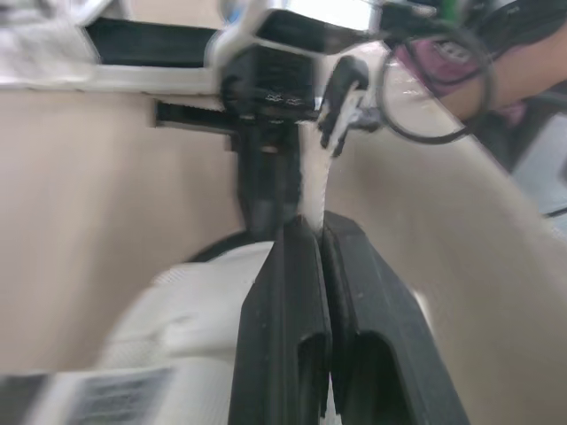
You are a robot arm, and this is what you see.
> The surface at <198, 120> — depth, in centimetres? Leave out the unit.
20.1
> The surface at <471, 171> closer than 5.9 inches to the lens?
No
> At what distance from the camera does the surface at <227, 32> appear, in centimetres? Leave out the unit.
17.0
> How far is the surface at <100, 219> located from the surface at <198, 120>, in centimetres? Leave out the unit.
9.5
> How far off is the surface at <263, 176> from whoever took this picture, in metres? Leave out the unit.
0.175
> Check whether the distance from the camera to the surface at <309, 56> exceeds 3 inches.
Yes
